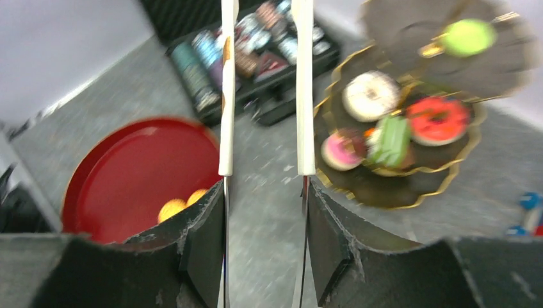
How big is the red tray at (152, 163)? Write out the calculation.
Physical size ≈ 30.1 cm
Opposite edges: (63, 226), (207, 128)
Size in pixels = √((207 − 63)² + (226 − 128)²) = 174 px
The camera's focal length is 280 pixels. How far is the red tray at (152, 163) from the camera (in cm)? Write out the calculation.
Depth = focal length × physical size ÷ size in pixels = 280 × 30.1 ÷ 174 = 48.4 cm
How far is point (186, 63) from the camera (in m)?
0.56
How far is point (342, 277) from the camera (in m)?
0.07
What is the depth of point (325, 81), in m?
0.58
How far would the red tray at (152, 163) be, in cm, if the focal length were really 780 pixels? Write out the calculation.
Depth = focal length × physical size ÷ size in pixels = 780 × 30.1 ÷ 174 = 134.9 cm
